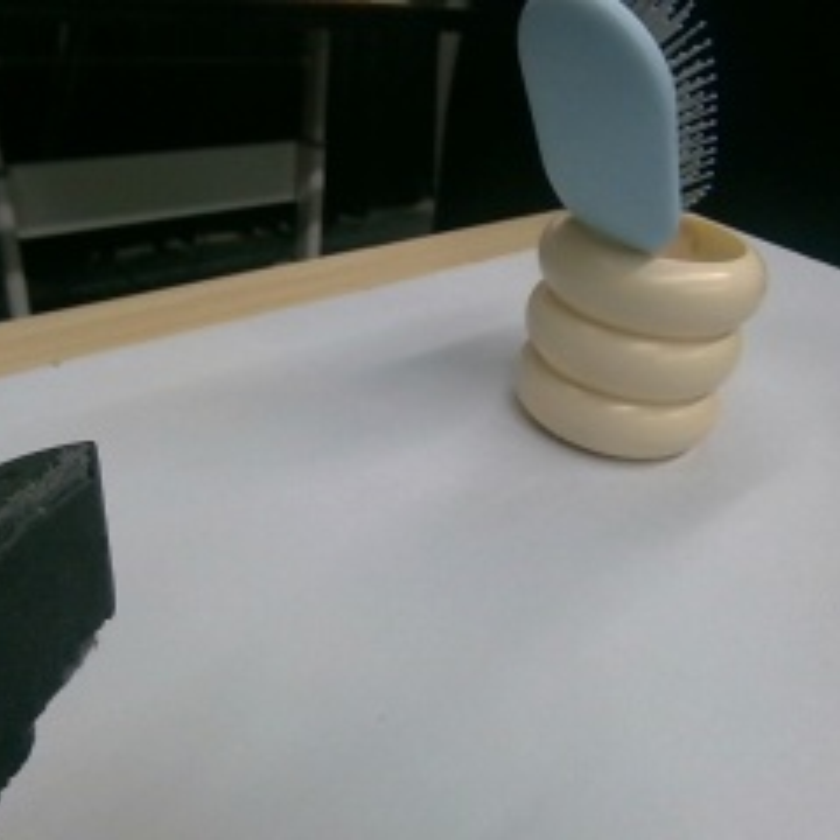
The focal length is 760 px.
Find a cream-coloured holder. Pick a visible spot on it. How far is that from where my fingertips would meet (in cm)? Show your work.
Where the fingertips would meet: at (477, 470), depth ≈ 11.4 cm
Cream-coloured holder: at (631, 351), depth ≈ 32.8 cm
Forward = object depth - fingertip depth = 32.8 - 11.4 = 21.4 cm
Right of the fingertips ≈ 8.5 cm
Down from the fingertips ≈ -3.7 cm
Distance = √(forward² + right² + down²) = √(21.4² + 8.5² + (-3.7)²) = 23.3 cm
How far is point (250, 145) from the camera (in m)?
1.78
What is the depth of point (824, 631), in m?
0.29
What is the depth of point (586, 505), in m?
0.33
